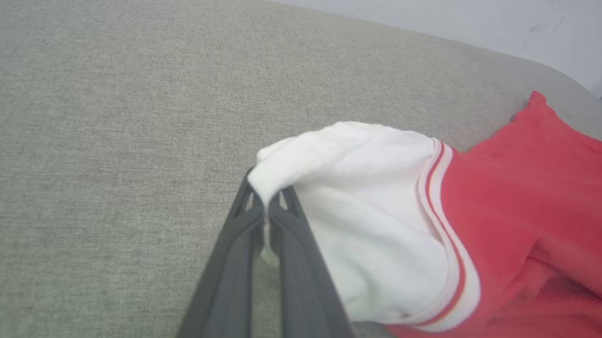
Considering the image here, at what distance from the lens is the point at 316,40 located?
30.4cm

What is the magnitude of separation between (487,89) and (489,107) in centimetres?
4.6

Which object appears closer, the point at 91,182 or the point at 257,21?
the point at 91,182

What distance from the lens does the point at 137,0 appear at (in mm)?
271

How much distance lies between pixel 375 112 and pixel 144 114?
0.18 meters

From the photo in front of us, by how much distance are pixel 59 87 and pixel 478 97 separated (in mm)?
396

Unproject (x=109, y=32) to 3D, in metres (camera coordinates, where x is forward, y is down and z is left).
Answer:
(0.216, -0.119, 0.166)

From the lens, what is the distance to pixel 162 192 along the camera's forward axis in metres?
0.15

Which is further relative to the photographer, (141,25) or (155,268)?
(141,25)

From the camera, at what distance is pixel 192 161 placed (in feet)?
0.54

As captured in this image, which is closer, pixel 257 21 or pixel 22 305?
pixel 22 305

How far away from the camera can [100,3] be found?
0.25m

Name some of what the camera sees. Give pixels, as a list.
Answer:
- white sleeve (368,213)

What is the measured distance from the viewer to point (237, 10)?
31.2 centimetres

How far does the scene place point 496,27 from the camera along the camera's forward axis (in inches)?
25.72

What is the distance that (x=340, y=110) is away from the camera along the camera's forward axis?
234 mm

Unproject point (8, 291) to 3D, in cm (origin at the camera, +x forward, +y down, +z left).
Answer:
(10.6, 5.4, 12.8)
